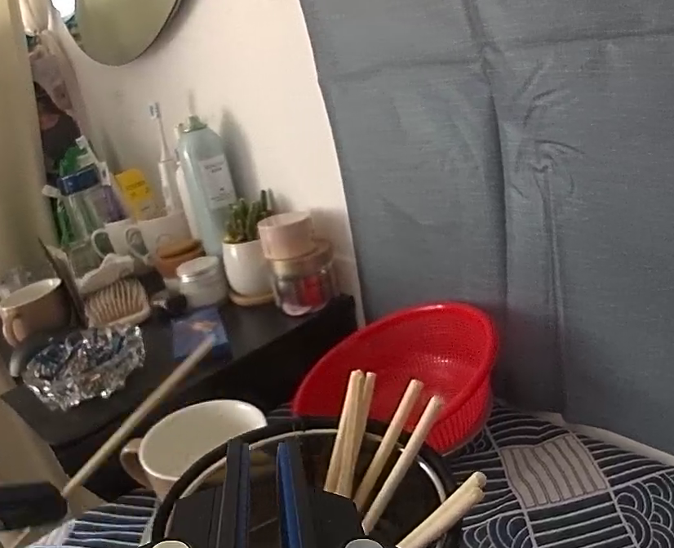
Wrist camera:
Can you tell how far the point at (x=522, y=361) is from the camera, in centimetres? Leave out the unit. 41.9
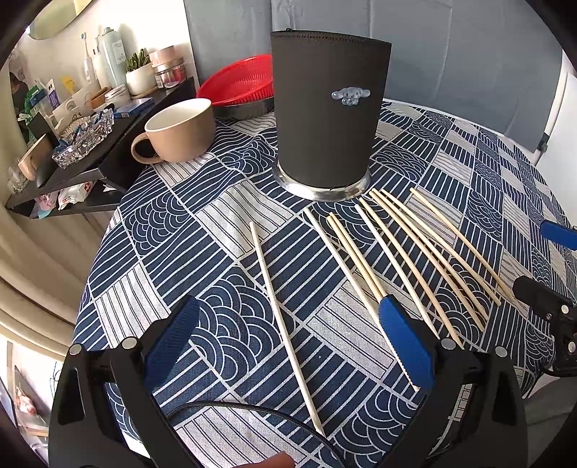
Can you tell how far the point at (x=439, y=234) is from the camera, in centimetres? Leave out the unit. 20.0
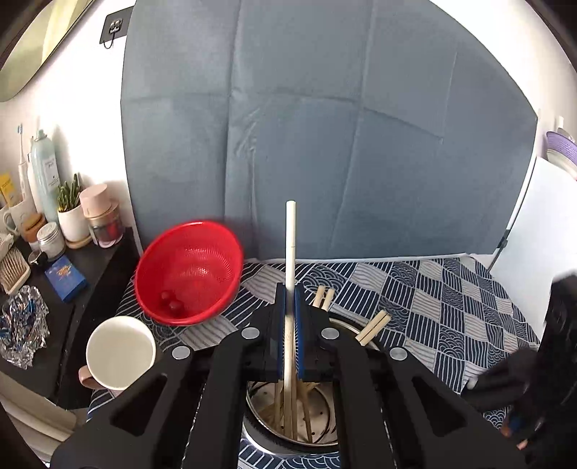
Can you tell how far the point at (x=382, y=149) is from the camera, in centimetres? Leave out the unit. 33.9
